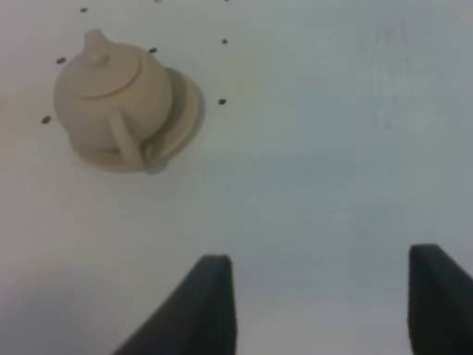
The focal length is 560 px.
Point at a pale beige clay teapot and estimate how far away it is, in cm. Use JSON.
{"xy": [126, 108], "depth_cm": 40.6}
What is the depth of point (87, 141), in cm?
42.9
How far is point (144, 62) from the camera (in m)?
0.421
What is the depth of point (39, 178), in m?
0.478
